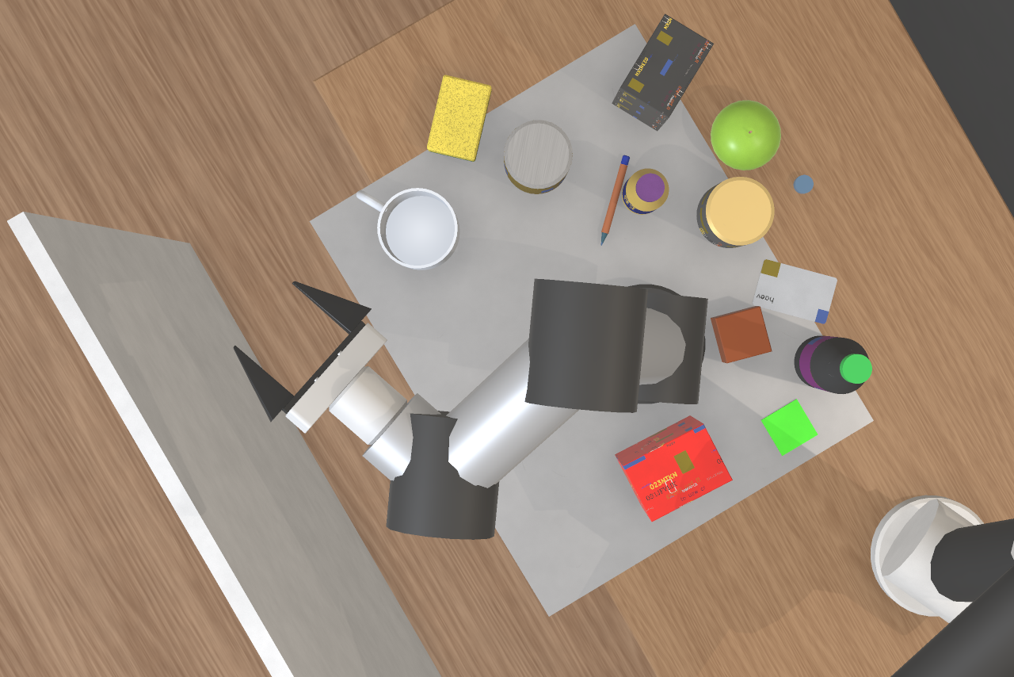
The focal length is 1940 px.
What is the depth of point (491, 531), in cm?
182.0
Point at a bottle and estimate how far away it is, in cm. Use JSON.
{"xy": [645, 191], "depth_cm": 206.4}
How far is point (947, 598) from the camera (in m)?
2.050
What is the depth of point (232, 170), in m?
3.107
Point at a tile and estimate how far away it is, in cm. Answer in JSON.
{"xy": [789, 427], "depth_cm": 219.7}
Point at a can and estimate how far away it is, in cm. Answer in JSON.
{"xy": [735, 212], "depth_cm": 208.5}
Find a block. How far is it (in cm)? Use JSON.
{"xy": [741, 334], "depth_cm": 214.6}
